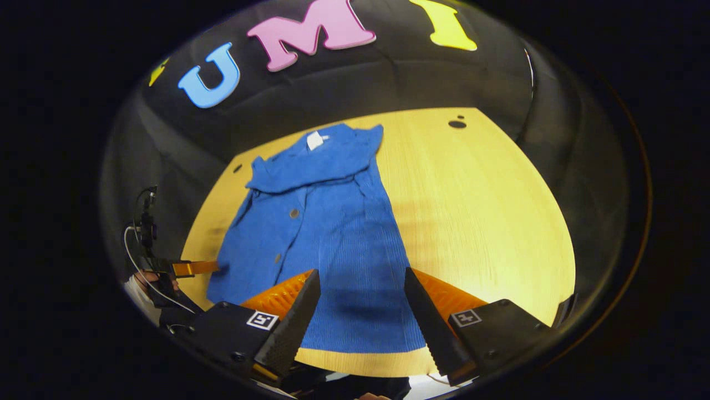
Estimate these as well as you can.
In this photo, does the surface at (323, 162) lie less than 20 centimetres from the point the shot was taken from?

no

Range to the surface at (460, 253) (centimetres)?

The camera is 21.8 centimetres from the surface at (460, 253).

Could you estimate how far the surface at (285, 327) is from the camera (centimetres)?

I'd say 6.7 centimetres.

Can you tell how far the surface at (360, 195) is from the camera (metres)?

Close to 0.331 metres.

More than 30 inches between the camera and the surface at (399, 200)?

no

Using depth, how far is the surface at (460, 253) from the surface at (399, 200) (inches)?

About 5.9 inches.

